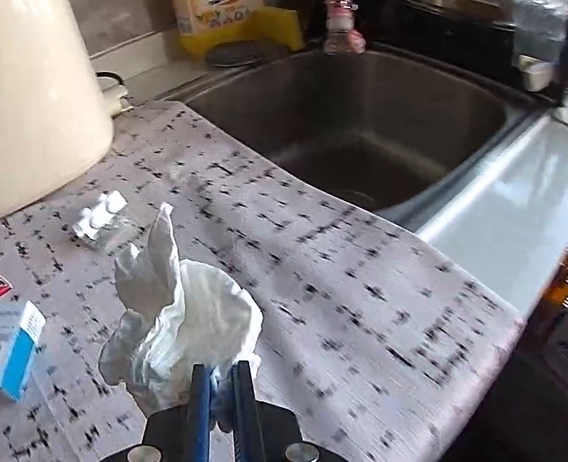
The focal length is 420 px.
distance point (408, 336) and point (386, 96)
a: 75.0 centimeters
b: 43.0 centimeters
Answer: b: 43.0 centimeters
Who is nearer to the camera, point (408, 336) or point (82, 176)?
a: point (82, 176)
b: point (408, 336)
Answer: b: point (408, 336)
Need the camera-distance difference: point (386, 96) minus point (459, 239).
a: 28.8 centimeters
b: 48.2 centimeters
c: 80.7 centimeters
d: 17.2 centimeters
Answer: a: 28.8 centimeters
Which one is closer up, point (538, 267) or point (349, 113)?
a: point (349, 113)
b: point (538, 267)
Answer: b: point (538, 267)
